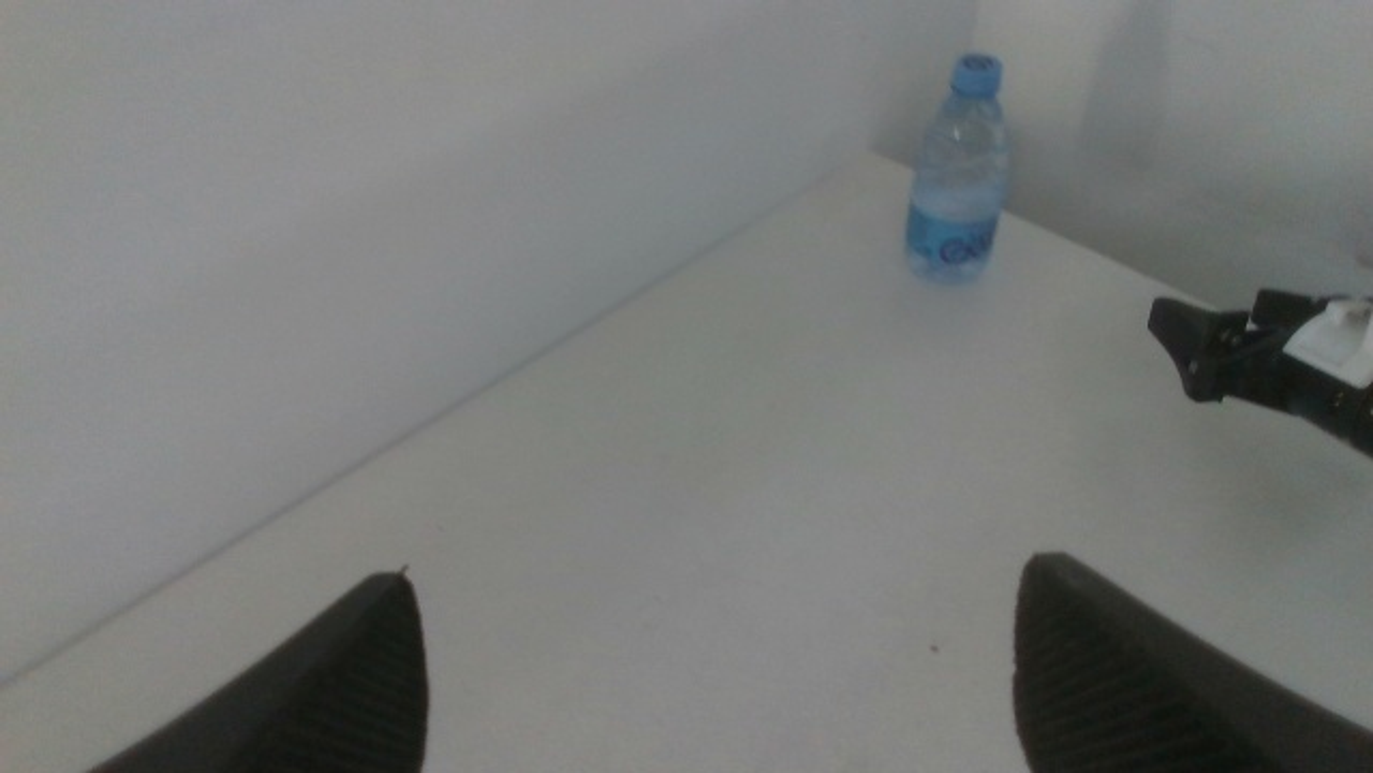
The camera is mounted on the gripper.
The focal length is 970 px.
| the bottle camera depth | 0.664 m. |
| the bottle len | 0.167 m. |
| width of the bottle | 0.063 m. |
